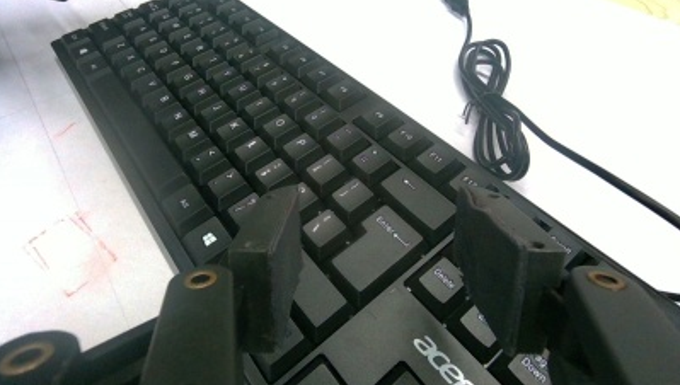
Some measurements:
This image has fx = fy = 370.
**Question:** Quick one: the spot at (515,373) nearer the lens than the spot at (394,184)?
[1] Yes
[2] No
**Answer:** [1] Yes

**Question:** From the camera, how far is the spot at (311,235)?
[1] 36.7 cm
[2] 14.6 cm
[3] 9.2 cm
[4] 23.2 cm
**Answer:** [2] 14.6 cm

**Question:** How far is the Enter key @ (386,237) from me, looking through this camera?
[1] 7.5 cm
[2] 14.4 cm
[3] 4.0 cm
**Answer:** [2] 14.4 cm

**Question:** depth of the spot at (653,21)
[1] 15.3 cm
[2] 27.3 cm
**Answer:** [2] 27.3 cm

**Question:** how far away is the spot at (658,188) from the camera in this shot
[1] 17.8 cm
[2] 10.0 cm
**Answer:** [1] 17.8 cm

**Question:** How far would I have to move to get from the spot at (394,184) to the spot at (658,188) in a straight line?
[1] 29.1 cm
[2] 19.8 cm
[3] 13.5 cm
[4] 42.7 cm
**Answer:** [3] 13.5 cm

